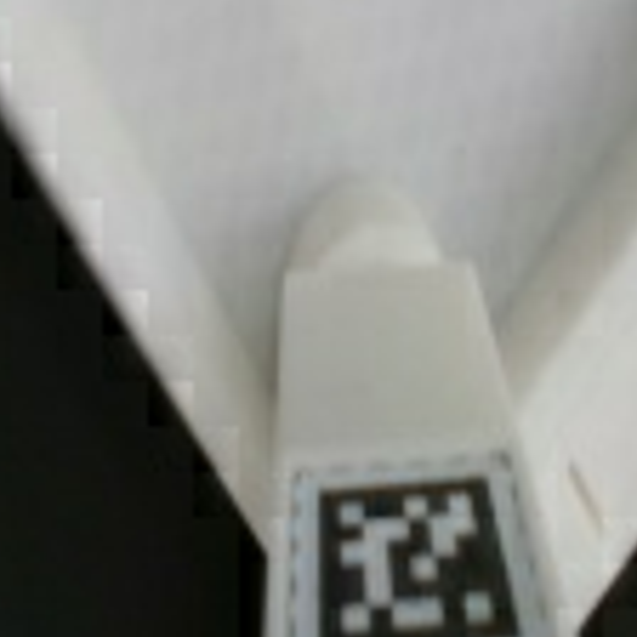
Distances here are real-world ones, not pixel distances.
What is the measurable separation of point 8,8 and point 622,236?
106 mm

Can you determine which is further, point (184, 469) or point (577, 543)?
point (184, 469)

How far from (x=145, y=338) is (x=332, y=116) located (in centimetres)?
4.6

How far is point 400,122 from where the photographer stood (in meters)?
0.17

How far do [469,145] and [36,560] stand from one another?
0.324 ft

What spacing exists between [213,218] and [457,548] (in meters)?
0.10

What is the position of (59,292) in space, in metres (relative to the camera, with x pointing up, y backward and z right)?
(0.003, -0.178, -0.050)

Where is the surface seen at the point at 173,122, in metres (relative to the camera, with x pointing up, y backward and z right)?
(0.021, -0.172, -0.027)

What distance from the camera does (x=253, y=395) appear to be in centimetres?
16.8

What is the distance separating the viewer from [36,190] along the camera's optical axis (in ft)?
0.57

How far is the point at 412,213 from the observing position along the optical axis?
17.2cm

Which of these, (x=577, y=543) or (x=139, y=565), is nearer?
(x=577, y=543)

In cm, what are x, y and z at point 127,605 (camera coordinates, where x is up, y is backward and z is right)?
(-3.4, -18.9, -3.9)

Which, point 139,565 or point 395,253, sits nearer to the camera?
point 395,253

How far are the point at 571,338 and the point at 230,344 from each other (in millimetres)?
63

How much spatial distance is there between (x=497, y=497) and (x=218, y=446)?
0.07m

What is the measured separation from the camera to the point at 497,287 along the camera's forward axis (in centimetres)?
18.1

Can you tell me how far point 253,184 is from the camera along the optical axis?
0.573 ft

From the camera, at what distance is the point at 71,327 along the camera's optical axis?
17.9 cm

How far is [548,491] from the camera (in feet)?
0.53

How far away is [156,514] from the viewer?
18.6 centimetres
